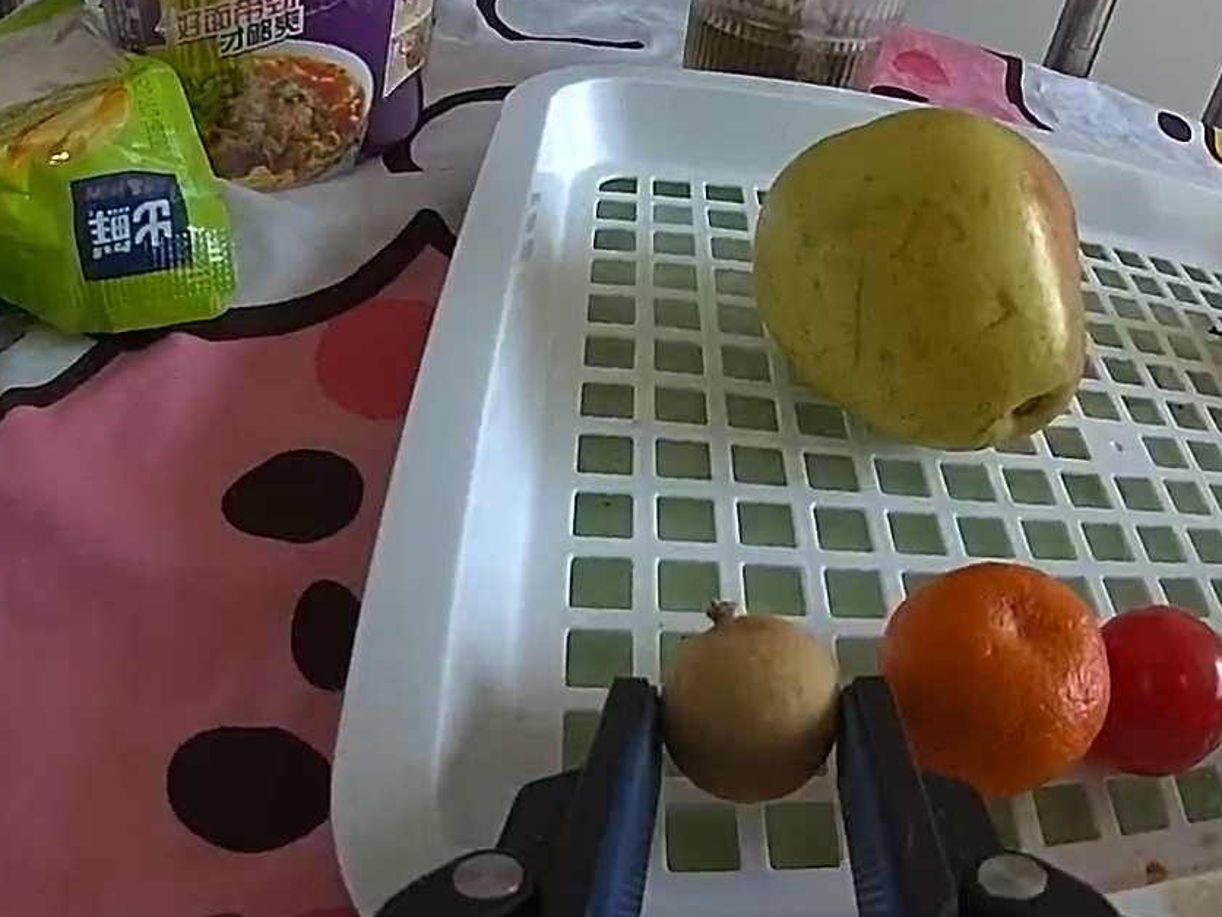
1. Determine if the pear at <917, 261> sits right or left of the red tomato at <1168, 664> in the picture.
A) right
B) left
B
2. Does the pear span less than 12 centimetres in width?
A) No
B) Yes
B
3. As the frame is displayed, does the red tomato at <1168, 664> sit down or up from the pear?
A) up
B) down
B
